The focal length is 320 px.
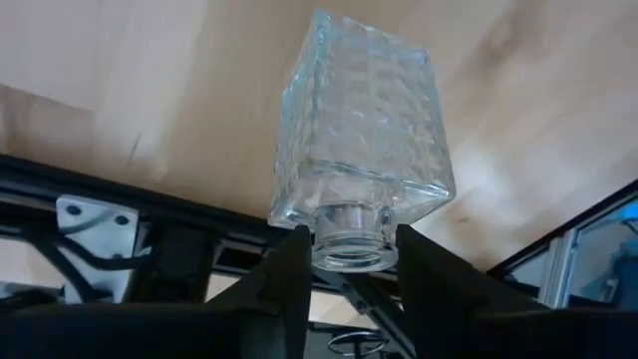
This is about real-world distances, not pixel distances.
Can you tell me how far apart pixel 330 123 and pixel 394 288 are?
11.68 inches

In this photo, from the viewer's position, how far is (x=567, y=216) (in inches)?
12.70

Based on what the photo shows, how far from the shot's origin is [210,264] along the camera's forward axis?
0.241 m

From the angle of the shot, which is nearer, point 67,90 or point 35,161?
point 67,90

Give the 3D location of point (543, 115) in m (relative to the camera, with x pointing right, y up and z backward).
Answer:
(0.156, 0.048, -0.225)

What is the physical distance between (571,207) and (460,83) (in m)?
0.211

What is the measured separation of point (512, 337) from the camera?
5.0 cm

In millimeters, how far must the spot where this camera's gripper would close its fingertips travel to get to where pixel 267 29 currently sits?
121

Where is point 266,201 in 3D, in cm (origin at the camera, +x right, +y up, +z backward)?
(-4.6, -1.6, -26.9)

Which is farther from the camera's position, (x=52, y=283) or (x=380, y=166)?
(x=52, y=283)

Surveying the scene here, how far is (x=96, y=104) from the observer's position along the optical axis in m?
0.192

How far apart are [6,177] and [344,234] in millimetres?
235

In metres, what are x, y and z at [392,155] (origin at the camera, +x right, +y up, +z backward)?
(0.023, 0.009, -0.104)

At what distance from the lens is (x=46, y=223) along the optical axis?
232mm

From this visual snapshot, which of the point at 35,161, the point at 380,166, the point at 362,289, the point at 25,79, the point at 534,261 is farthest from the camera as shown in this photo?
the point at 534,261

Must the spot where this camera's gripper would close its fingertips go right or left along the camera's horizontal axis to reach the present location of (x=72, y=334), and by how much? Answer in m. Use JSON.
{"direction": "left", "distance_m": 0.038}

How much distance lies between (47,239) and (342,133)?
0.247m

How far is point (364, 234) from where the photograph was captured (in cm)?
10.0

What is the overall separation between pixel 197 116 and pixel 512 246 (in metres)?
0.349

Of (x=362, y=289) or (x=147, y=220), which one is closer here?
(x=147, y=220)

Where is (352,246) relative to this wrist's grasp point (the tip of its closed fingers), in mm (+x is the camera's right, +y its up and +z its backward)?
(-1, -1, 10)

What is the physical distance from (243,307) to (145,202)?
23.1 cm

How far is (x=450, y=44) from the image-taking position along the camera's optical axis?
7.19 inches

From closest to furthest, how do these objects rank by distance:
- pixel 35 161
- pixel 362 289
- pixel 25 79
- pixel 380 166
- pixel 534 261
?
pixel 380 166 → pixel 25 79 → pixel 35 161 → pixel 362 289 → pixel 534 261

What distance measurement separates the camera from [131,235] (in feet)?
0.806

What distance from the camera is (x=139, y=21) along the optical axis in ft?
0.528

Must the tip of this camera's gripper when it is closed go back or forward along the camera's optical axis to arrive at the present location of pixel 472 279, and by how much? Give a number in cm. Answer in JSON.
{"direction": "back", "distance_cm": 4.2}
